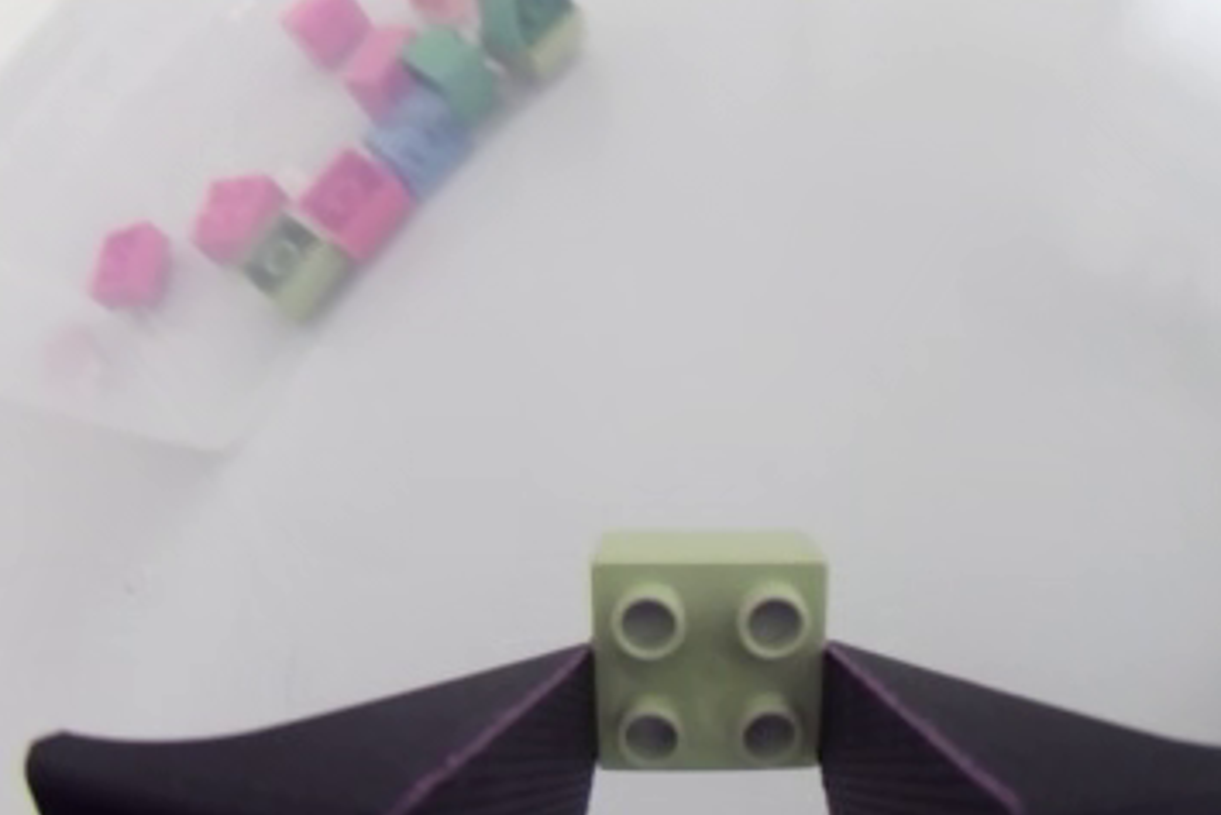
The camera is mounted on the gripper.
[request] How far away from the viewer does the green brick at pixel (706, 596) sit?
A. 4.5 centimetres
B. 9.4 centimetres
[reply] B
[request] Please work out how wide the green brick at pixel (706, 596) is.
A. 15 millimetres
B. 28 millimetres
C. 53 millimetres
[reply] B
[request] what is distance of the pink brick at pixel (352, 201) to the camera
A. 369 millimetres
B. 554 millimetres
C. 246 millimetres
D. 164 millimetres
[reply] C
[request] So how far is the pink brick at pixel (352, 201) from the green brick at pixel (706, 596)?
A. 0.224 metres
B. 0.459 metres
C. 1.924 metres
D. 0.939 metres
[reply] A
